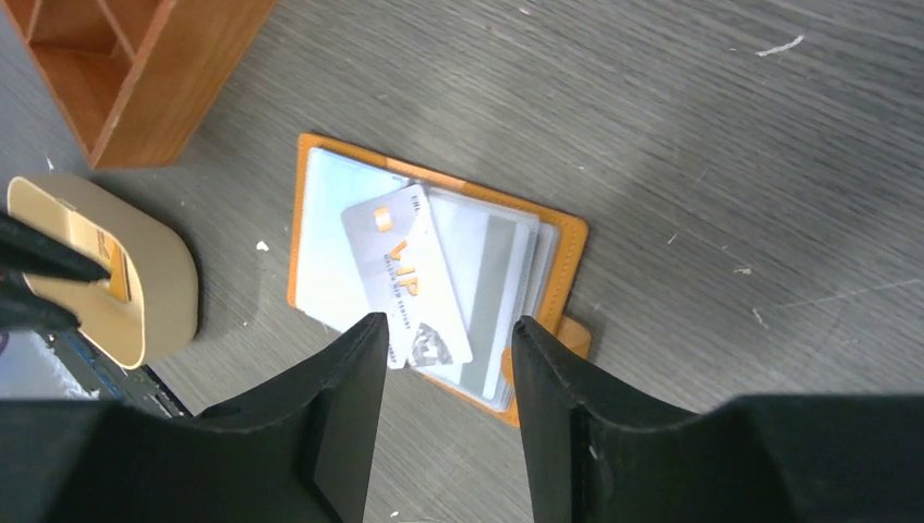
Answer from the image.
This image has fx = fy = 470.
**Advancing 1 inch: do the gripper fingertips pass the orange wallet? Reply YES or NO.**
NO

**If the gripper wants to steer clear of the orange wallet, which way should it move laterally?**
left

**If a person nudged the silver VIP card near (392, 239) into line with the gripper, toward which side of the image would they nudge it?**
right

